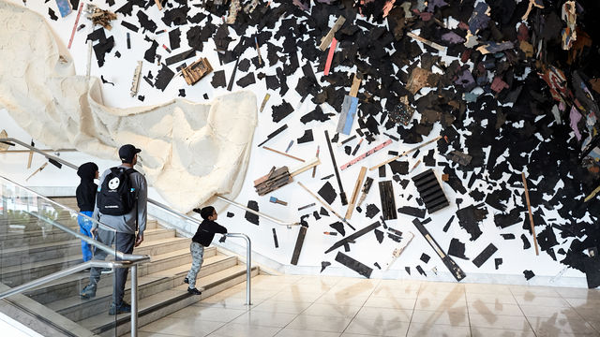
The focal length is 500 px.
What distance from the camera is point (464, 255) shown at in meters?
5.88

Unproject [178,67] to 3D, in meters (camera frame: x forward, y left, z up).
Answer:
(6.96, 1.68, 1.40)

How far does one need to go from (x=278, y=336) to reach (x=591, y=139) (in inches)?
154

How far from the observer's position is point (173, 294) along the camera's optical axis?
191 inches

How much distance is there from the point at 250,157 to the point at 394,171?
188cm

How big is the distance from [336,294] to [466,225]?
1.77 m

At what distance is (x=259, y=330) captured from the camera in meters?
4.07

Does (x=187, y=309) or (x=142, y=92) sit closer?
(x=187, y=309)

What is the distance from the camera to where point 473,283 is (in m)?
5.86

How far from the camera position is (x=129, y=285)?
419 centimetres

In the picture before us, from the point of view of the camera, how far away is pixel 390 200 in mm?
6121

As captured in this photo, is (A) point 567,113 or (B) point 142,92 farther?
(B) point 142,92

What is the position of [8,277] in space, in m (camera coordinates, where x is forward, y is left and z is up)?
(3.32, 1.92, -0.72)

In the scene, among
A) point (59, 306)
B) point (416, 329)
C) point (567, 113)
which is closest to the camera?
point (59, 306)

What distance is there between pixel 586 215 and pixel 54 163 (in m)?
6.94

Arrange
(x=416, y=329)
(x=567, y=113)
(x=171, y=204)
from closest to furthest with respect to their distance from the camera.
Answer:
1. (x=416, y=329)
2. (x=567, y=113)
3. (x=171, y=204)

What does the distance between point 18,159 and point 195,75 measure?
2814 millimetres

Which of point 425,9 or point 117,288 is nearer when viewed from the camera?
point 117,288

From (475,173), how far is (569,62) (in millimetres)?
1675

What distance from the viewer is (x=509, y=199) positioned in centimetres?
576

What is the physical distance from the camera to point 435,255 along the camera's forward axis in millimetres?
5965

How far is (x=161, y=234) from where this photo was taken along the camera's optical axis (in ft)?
21.1

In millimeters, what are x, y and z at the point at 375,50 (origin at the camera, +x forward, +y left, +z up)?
(6180, -928, 1459)
